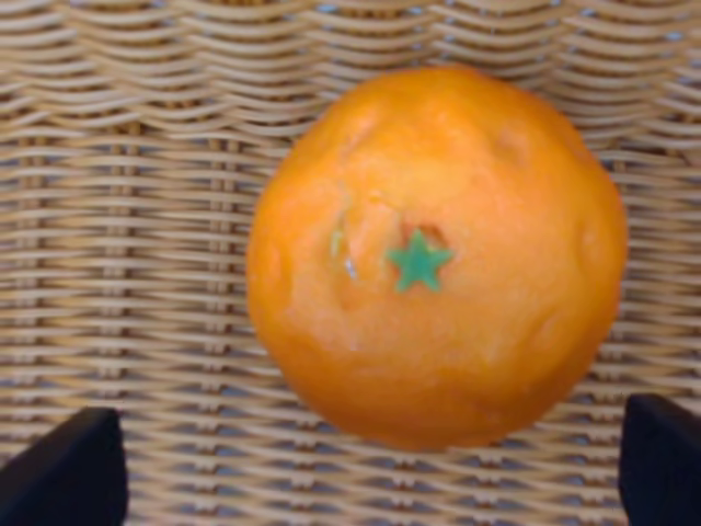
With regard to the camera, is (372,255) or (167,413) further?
(167,413)

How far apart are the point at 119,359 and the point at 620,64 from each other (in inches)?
5.51

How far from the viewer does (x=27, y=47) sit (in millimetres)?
148

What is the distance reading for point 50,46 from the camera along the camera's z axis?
148 millimetres

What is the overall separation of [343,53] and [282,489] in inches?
4.36

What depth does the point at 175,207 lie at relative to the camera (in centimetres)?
17.5

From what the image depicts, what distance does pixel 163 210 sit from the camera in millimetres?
175

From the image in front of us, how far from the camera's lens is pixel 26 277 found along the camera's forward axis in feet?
0.58

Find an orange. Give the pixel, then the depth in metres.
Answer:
[438, 256], 0.110 metres

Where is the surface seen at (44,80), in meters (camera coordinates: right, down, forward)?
(-0.072, -0.044, 0.158)

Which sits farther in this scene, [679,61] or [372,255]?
[679,61]

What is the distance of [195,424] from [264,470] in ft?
0.07

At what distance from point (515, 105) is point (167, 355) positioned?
110mm

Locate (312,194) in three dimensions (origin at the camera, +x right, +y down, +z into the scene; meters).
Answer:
(-0.007, -0.013, 0.118)

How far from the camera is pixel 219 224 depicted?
0.17 m

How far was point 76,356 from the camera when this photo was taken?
0.18 meters

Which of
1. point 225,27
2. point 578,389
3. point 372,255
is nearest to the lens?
point 372,255

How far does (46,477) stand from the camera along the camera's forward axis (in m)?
0.09
